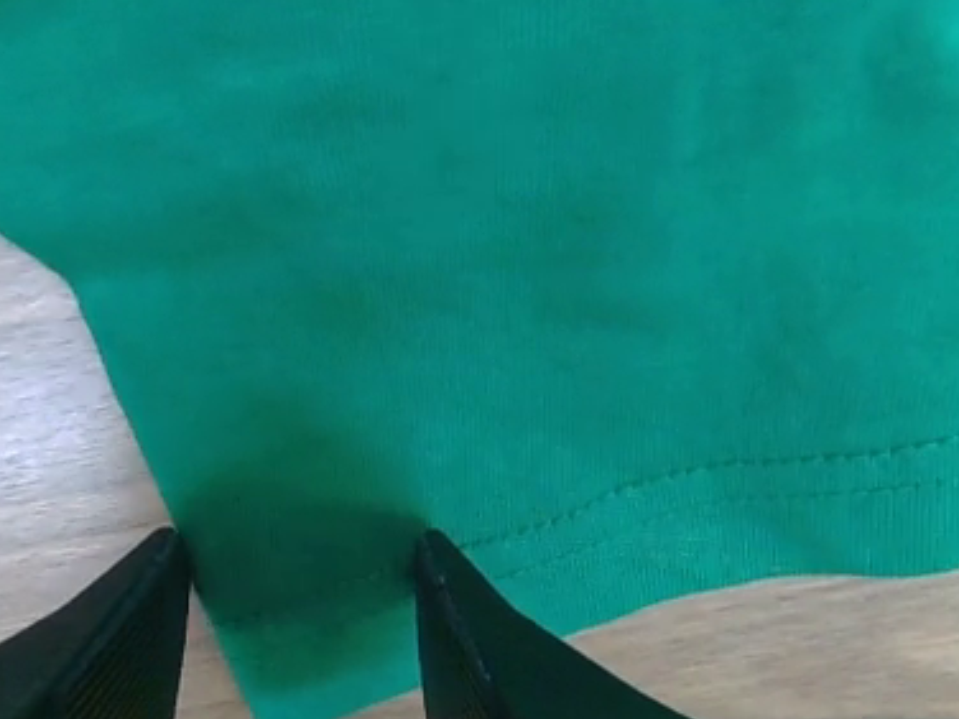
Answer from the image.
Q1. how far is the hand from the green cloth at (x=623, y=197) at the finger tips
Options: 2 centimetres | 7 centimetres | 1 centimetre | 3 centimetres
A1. 7 centimetres

